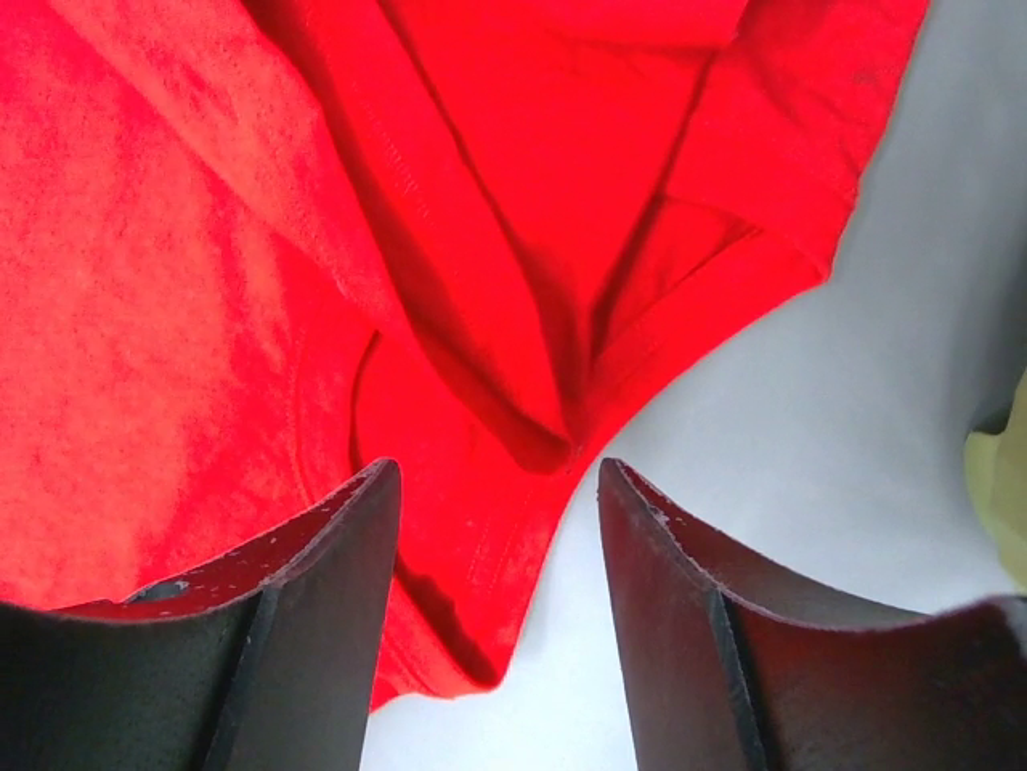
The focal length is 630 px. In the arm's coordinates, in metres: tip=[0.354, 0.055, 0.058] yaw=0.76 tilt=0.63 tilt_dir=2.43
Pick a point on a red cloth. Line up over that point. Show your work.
Red cloth: at (318, 236)
Where the gripper would land: (505, 444)
Offset right in the picture ≈ -0.051 m
Offset up in the picture ≈ 0.054 m
Picture right, in the arm's axes = (cos(yaw), sin(yaw)) = (cos(0.76), sin(0.76)) = (0.725, 0.689)
Picture up, in the arm's axes = (-sin(yaw), cos(yaw)) = (-0.689, 0.725)
Move = offset right * picture right + offset up * picture up = -0.051 * (0.725, 0.689) + 0.054 * (-0.689, 0.725) = (-0.074, 0.004) m
New position = tip + move = (0.354, 0.055) + (-0.074, 0.004) = (0.280, 0.059) m
Distance to move = sqrt((-0.074)^2 + 0.004^2) = 0.074 m
Lined up already (within 0.02 m)? 0.074 >= 0.02, so no
